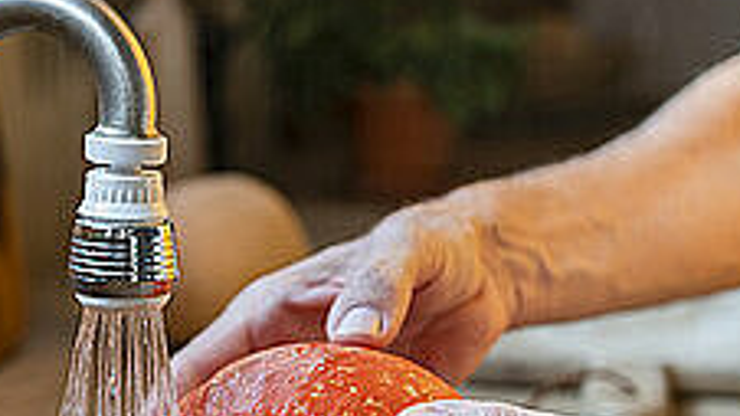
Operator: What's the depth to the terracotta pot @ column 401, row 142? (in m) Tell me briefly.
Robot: 2.98 m, roughly.
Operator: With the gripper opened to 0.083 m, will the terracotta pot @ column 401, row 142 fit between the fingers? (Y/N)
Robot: N
